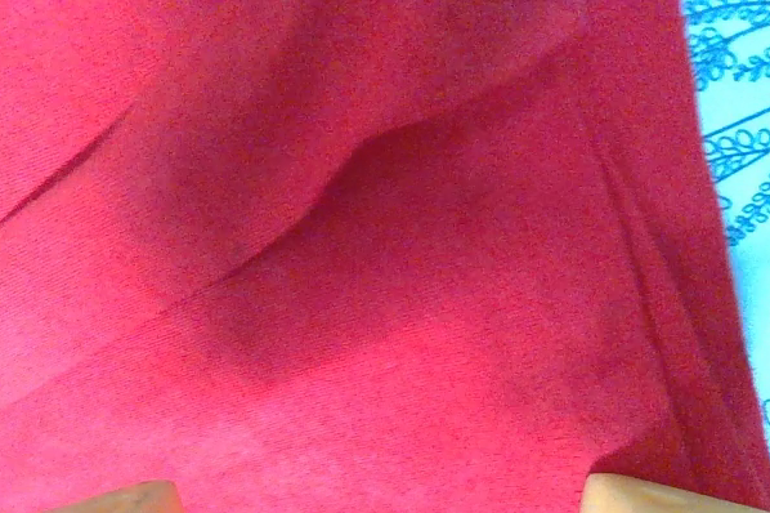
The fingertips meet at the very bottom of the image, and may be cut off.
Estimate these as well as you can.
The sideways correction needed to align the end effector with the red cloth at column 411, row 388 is 0.6 centimeters to the right.
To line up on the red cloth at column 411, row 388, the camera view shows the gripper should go up.
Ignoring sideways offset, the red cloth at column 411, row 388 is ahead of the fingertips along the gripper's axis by 1.4 centimeters.
